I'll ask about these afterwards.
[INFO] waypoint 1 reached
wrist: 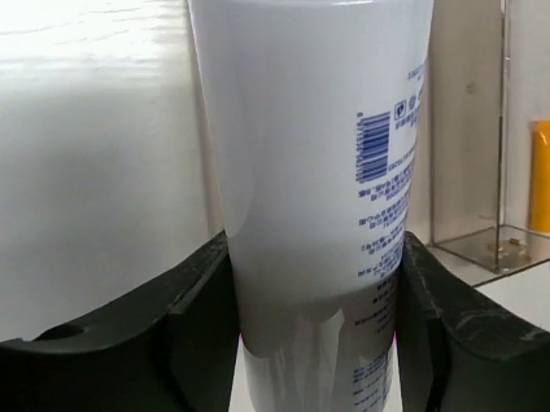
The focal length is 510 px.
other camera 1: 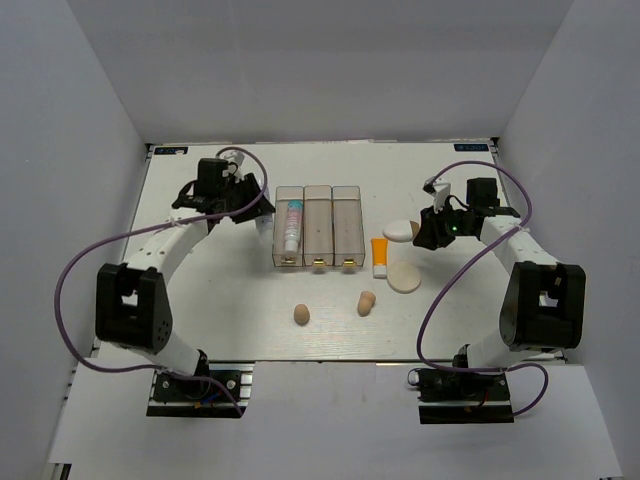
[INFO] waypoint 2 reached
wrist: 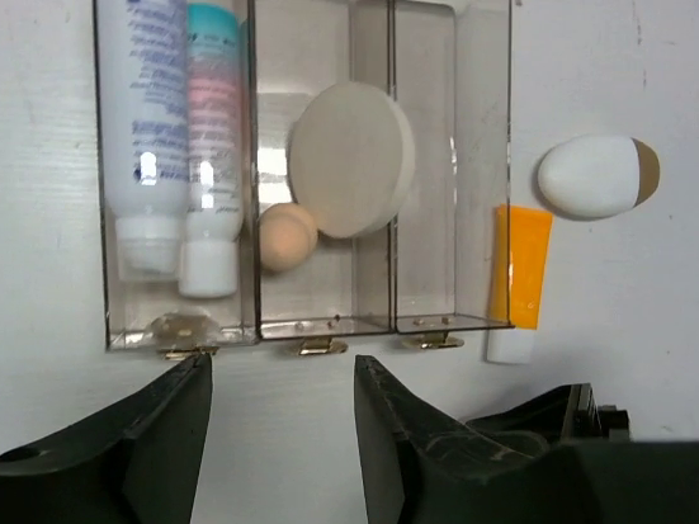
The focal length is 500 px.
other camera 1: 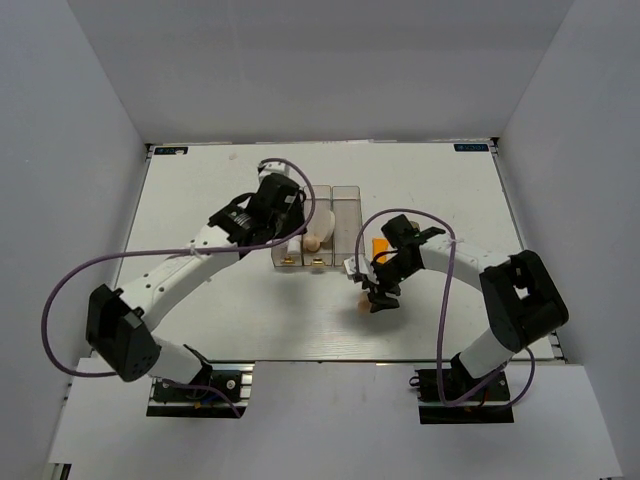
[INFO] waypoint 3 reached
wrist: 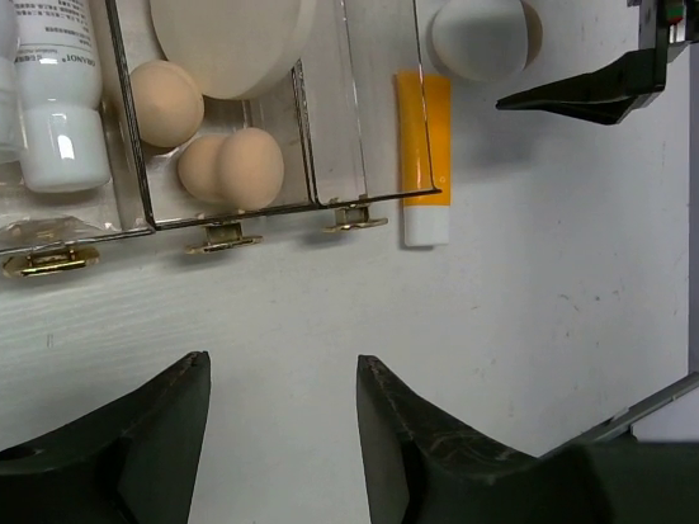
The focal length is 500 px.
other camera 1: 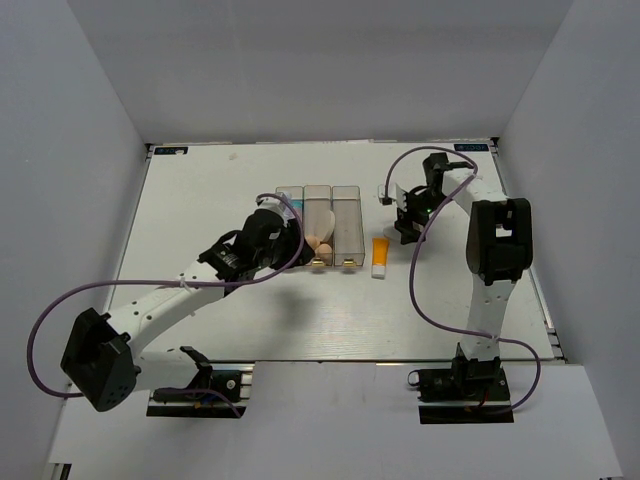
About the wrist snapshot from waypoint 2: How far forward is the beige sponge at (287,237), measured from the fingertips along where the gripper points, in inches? Around 5.1 inches to go.
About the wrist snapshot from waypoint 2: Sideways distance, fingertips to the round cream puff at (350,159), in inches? 1.3 inches to the right to line up with the round cream puff at (350,159).
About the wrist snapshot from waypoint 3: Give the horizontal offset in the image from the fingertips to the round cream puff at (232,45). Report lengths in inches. Should be 1.0 inches to the left.
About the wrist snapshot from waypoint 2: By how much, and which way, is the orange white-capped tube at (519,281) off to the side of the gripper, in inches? Estimate: 6.5 inches to the right.
